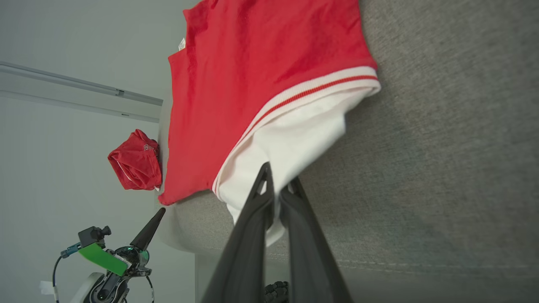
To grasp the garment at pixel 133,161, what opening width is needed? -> Approx. 10.5 cm.
